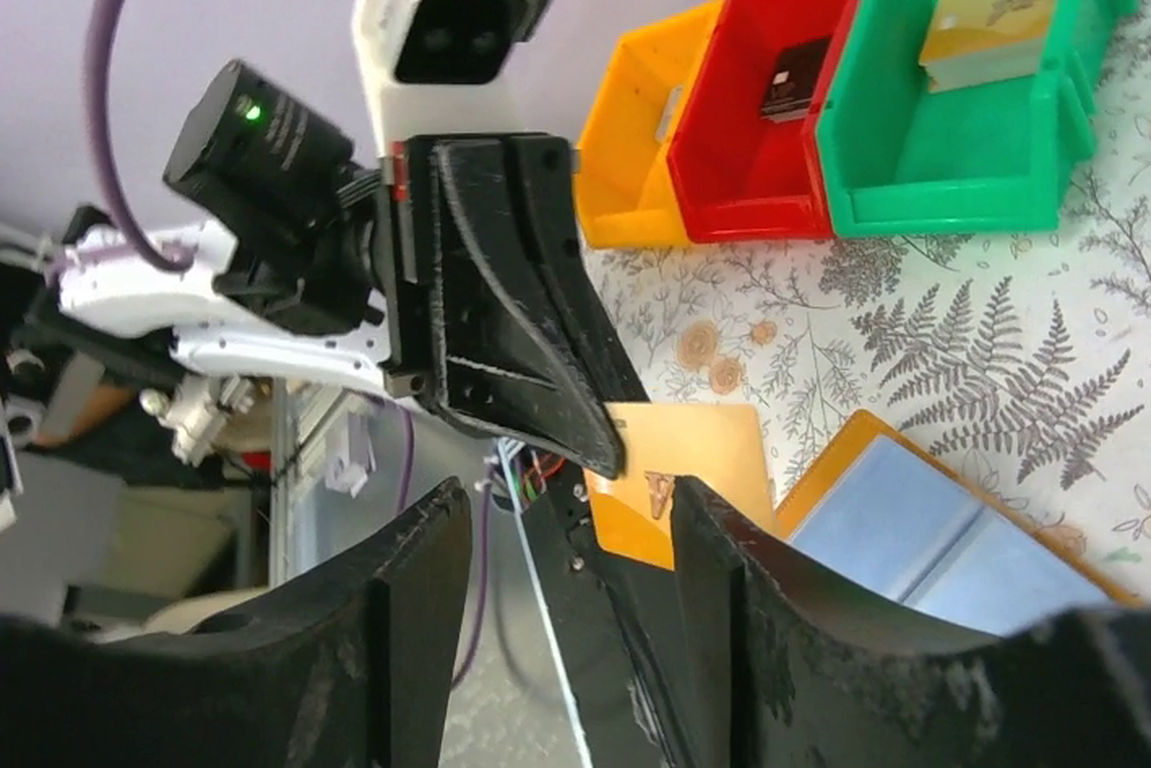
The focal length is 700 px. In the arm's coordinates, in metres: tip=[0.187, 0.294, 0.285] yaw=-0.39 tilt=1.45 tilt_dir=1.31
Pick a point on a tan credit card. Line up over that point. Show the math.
Tan credit card: pixel (690, 439)
Where the gripper would land: (1013, 649)
Offset right in the image ≈ -0.005 m
Offset up in the image ≈ 0.031 m
Image right, in the arm's axes = (cos(yaw), sin(yaw)) = (cos(-0.39), sin(-0.39)) = (0.925, -0.380)
Image up, in the arm's axes = (-sin(yaw), cos(yaw)) = (0.380, 0.925)
Move = offset right * image right + offset up * image up = -0.005 * (0.925, -0.380) + 0.031 * (0.380, 0.925) = (0.007, 0.031) m
New position = tip + move = (0.187, 0.294) + (0.007, 0.031) = (0.194, 0.325) m
Distance to move = sqrt(0.007^2 + 0.031^2) = 0.032 m
Lined up before moving (within 0.02 m)? 0.032 >= 0.02, so no
